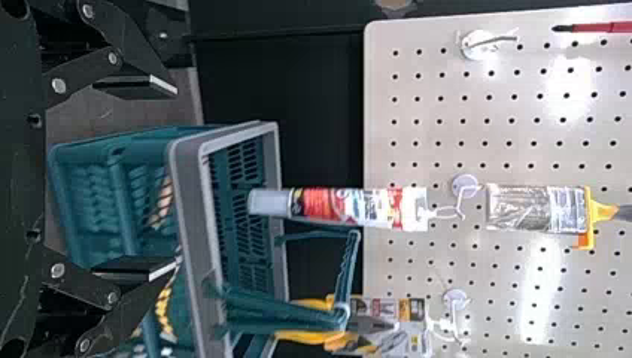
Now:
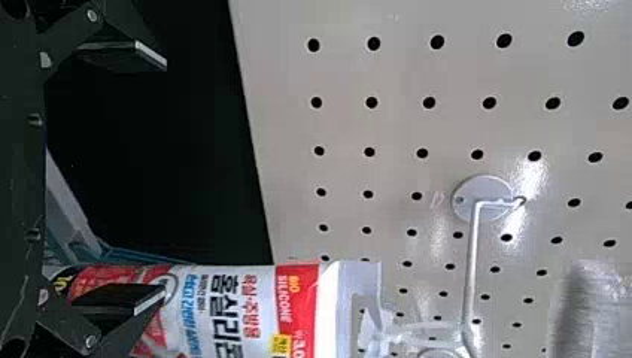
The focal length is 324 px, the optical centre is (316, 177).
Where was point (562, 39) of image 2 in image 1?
[482, 121]
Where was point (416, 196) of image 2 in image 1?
[435, 186]
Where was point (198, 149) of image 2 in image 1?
[329, 170]
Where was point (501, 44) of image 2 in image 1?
[462, 122]
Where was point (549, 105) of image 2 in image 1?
[484, 144]
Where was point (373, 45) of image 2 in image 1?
[416, 122]
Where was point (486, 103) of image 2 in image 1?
[460, 144]
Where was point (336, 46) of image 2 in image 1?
[402, 122]
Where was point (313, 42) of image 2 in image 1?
[393, 121]
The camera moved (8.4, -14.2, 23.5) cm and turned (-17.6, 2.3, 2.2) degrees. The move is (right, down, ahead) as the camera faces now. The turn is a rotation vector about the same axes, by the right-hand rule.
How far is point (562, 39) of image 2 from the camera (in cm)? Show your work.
Same point in image 1: (482, 121)
Lens distortion: small
Without the rotation = (482, 121) rotated by (17.6, -2.3, -2.2) degrees = (479, 4)
Shift in x = 479 - 562 = -83 px
Pixels from centre = 479 - 316 = 163 px
Depth = (focal length × move right - pixels from centre × move ahead) / shift = (324 × 8.4 - 163 × 23.5) / (-83) = (2721.6 - 3830.5) / (-83) = -1108.9 / (-83) = 13.4 cm
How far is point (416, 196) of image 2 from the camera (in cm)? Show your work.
Same point in image 1: (435, 186)
Lens distortion: small
Without the rotation = (435, 186) rotated by (17.6, -2.3, -2.2) degrees = (423, 80)
Shift in y = 80 - 196 = -116 px
Pixels from centre = 80 - 177 = -97 px
Depth = (focal length × move down - pixels from centre × move ahead) / shift = (324 × (-14.2) - (-97) × 23.5) / (-116) = (-4600.8 - (-2279.5)) / (-116) = -2321.3 / (-116) = 20.0 cm
